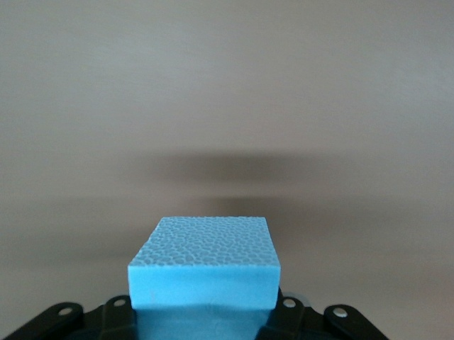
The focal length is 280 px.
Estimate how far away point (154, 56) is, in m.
0.257
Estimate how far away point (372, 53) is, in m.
0.276
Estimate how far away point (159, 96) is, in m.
0.265
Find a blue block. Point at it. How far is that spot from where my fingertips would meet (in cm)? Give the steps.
Where the fingertips would meet: at (211, 276), depth ≈ 16.4 cm
Blue block: at (196, 261), depth ≈ 11.4 cm
Forward = object depth - fingertip depth = 11.4 - 16.4 = -5.0 cm
Right of the fingertips ≈ -0.3 cm
Down from the fingertips ≈ -2.5 cm
Distance = √(forward² + right² + down²) = √((-5.0)² + (-0.3)² + (-2.5)²) = 5.6 cm
